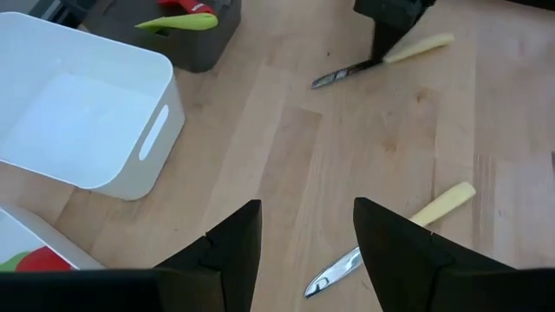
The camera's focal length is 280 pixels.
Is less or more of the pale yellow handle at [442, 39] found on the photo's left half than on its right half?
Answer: less
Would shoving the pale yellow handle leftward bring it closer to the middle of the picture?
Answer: yes
